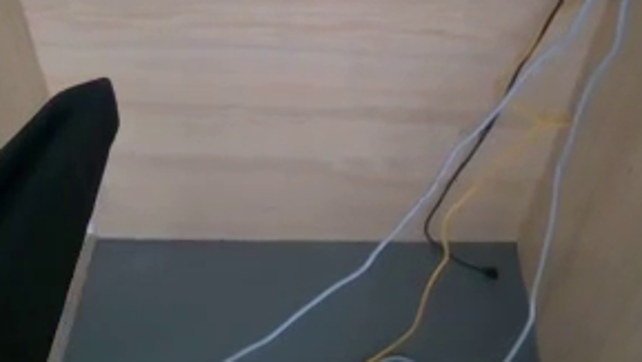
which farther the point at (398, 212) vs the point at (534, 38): The point at (398, 212)
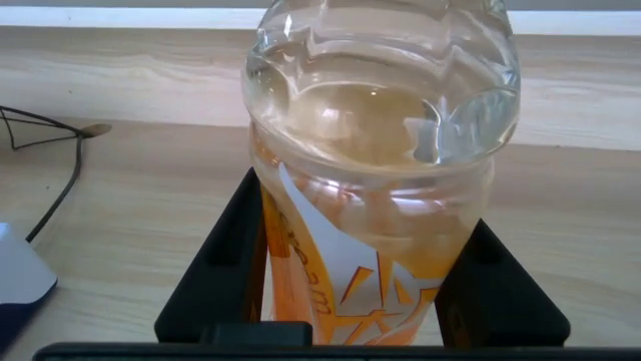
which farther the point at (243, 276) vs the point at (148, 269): The point at (148, 269)
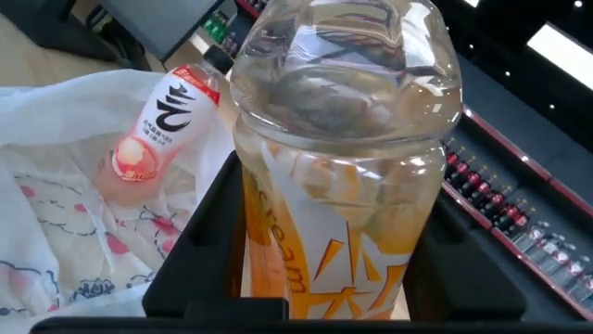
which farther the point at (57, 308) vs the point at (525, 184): The point at (525, 184)
